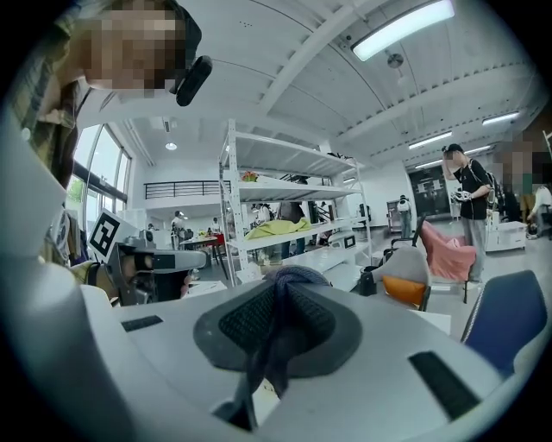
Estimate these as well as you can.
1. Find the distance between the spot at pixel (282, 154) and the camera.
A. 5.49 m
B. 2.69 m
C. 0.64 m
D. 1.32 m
D
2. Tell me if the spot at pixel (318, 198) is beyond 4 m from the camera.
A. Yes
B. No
B
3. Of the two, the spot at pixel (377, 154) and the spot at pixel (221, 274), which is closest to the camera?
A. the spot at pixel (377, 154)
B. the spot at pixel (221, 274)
B
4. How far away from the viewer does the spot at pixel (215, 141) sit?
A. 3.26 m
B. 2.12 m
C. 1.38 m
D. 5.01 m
D
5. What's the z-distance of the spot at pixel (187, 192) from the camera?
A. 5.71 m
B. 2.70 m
A
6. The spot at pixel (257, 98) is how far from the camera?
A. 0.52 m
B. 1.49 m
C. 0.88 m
B
